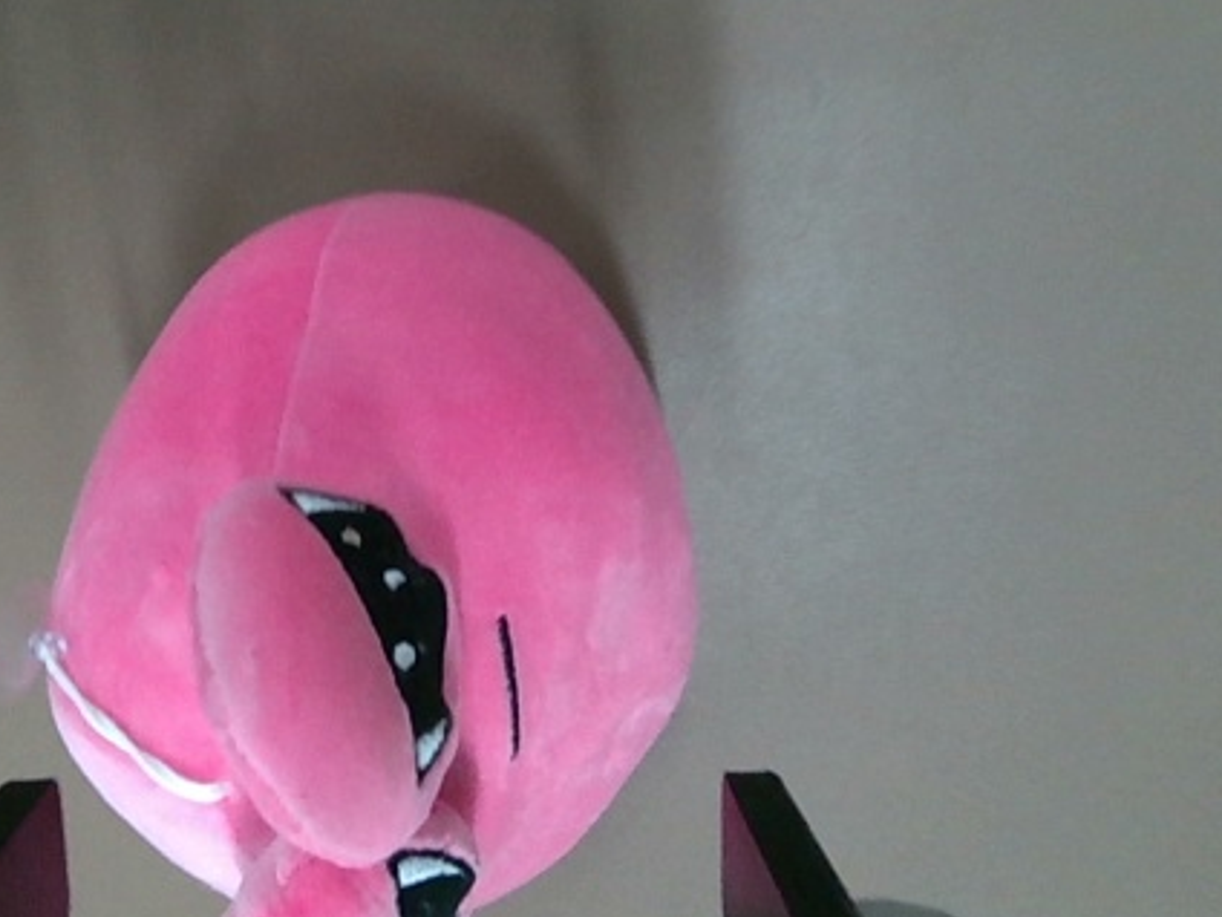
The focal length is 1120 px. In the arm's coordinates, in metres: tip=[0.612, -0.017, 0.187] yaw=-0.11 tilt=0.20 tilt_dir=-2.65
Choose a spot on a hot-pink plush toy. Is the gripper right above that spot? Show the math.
Hot-pink plush toy: at (367, 641)
Where the gripper would land: (412, 746)
Offset right in the picture ≈ -0.008 m
Offset up in the picture ≈ 0.017 m
Picture right, in the arm's axes = (cos(yaw), sin(yaw)) = (cos(-0.11), sin(-0.11)) = (0.994, -0.110)
Picture up, in the arm's axes = (-sin(yaw), cos(yaw)) = (0.110, 0.994)
Move = offset right × picture right + offset up × picture up = -0.008 × (0.994, -0.110) + 0.017 × (0.110, 0.994) = (-0.006, 0.018) m
New position = tip + move = (0.612, -0.017) + (-0.006, 0.018) = (0.606, 0.001) m
Distance to move = √((-0.006)² + 0.018²) = 0.019 m
Lined up (within 0.02 m)? 0.019 < 0.02, so yes
